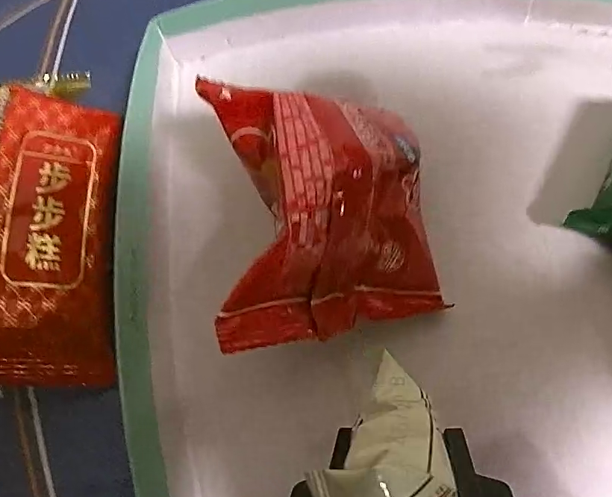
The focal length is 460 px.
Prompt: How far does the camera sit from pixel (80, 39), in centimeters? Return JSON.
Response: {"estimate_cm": 22.4}

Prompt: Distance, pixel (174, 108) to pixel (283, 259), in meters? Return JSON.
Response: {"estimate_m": 0.112}

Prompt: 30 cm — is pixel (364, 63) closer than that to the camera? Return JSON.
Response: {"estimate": true}

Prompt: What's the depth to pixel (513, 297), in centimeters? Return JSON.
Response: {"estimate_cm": 13.9}

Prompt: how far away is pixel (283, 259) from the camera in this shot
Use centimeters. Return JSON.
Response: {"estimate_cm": 10.9}

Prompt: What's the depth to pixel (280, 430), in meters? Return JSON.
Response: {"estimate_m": 0.136}

